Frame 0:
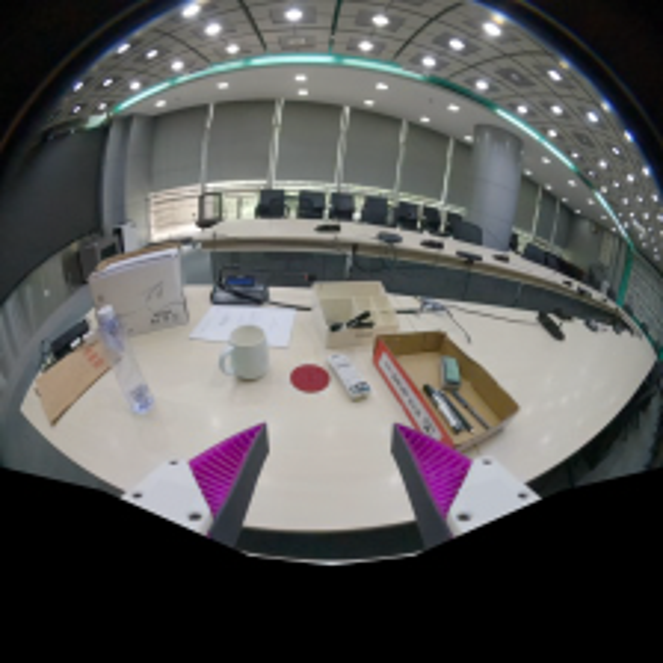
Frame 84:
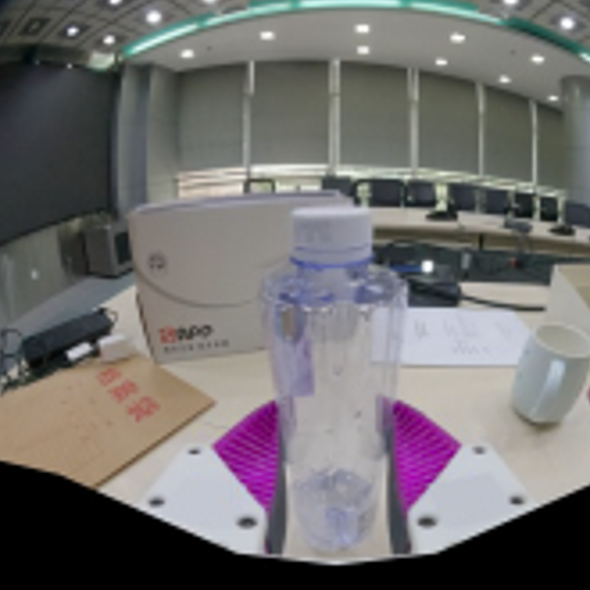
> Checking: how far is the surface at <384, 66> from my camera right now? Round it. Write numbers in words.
Thirteen feet.
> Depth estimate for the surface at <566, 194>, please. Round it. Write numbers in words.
Ten feet.
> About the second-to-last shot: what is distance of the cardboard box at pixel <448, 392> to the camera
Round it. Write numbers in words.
Two feet.
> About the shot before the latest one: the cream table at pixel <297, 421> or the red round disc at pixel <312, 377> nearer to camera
The cream table.
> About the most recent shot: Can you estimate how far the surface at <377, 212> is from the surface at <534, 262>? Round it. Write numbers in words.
Four feet.
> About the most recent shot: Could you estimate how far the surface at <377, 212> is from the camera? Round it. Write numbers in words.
Seven feet.
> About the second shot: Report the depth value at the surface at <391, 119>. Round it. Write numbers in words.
Fourteen feet.
